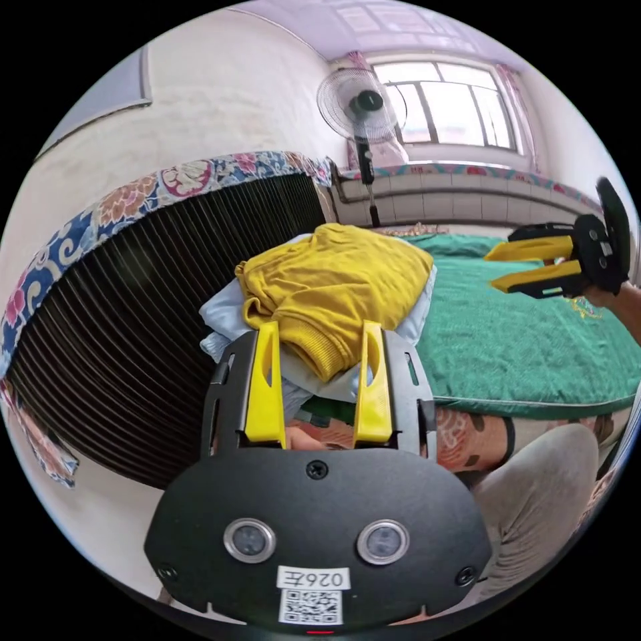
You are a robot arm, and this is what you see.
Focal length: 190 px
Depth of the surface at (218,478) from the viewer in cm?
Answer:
Approximately 4.0 cm
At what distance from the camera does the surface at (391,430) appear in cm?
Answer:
Approximately 6.4 cm
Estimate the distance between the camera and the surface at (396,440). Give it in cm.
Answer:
Approximately 6.1 cm
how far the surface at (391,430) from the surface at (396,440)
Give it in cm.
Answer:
Approximately 0.4 cm
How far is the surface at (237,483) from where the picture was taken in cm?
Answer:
Approximately 4.1 cm
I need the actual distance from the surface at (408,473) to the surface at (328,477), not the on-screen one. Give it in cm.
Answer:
Approximately 2.5 cm
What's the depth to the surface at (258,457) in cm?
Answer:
Approximately 4.9 cm
